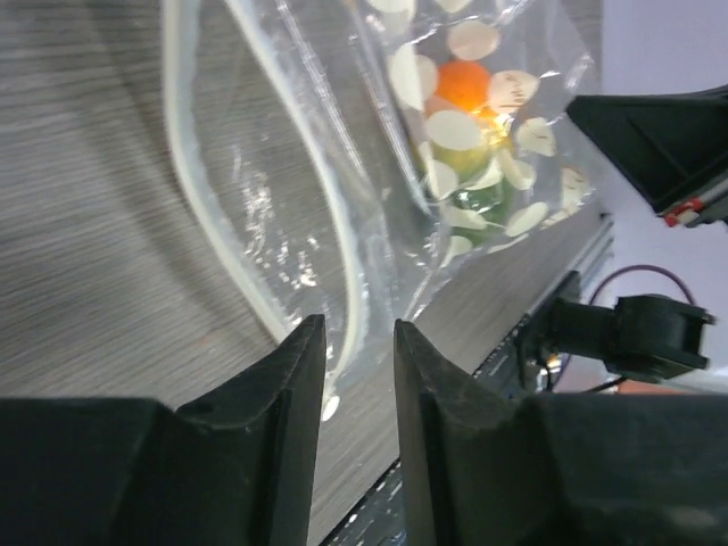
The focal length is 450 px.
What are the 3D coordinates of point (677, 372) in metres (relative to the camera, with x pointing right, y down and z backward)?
(0.313, 0.098, -0.440)

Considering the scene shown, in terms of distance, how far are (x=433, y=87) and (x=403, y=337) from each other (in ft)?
0.678

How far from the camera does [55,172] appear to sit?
15.1cm

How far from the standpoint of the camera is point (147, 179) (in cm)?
17.5

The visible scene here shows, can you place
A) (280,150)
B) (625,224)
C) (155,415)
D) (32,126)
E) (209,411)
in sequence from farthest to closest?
(625,224) > (280,150) > (32,126) > (209,411) > (155,415)

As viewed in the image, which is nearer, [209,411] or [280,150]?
[209,411]

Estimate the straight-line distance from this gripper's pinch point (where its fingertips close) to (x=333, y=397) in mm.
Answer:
133

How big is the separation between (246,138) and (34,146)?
8.4 centimetres

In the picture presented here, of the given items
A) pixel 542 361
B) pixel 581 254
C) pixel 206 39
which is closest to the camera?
pixel 206 39

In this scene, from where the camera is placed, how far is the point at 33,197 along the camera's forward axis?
14.7 centimetres

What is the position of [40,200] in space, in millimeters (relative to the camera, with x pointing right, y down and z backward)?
(-109, -25, -149)

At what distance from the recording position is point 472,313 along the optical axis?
0.400 m

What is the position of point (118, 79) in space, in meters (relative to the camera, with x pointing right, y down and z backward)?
(-0.091, -0.072, -0.163)

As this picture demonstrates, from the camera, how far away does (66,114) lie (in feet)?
0.498

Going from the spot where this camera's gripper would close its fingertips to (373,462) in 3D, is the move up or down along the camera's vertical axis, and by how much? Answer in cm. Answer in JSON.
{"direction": "down", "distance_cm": 11.4}

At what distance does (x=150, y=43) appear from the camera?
170 millimetres

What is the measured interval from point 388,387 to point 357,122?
0.178m

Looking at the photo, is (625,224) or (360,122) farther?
(625,224)

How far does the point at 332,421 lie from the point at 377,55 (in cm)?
22.1

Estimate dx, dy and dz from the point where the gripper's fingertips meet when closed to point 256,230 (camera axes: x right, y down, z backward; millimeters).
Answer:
(-50, -38, -67)

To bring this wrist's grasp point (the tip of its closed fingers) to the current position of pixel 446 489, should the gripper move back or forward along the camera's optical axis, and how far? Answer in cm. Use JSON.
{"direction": "back", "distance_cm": 9.0}

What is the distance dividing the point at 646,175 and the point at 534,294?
25.8cm

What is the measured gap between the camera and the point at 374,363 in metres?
0.298

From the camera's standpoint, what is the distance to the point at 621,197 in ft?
2.419

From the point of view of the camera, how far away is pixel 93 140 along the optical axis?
0.159m

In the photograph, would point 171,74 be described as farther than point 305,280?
No

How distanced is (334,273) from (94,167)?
0.134 m
